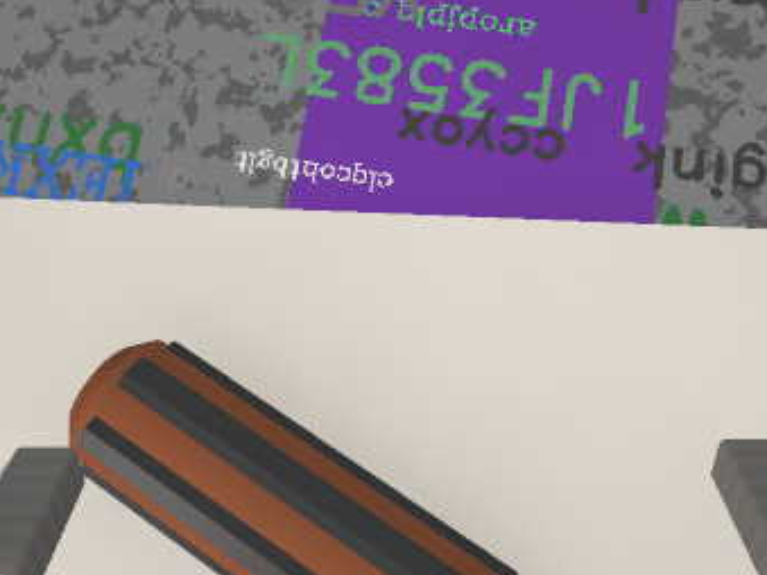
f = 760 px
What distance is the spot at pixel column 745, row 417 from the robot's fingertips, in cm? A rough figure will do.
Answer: Roughly 5 cm.
